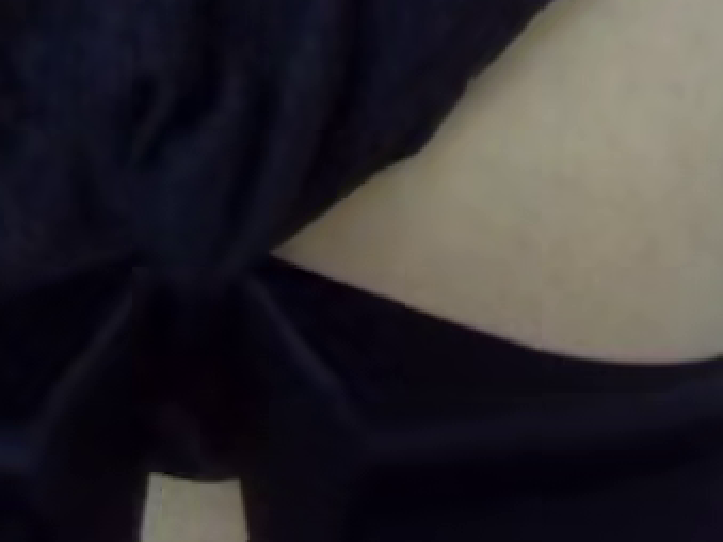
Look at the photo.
Please report the distance between the lens and the point at 519,97.
1: 1.4 centimetres 2: 13.8 centimetres 3: 6.4 centimetres 4: 3.0 centimetres
2: 13.8 centimetres
Depth estimate for the point at 419,90, please.
1: 8.2 centimetres 2: 5.7 centimetres 3: 11.8 centimetres 4: 4.0 centimetres
3: 11.8 centimetres
For this image, determine the depth of the point at 538,214.
1: 13.9 centimetres 2: 5.8 centimetres 3: 9.0 centimetres 4: 21.5 centimetres
1: 13.9 centimetres
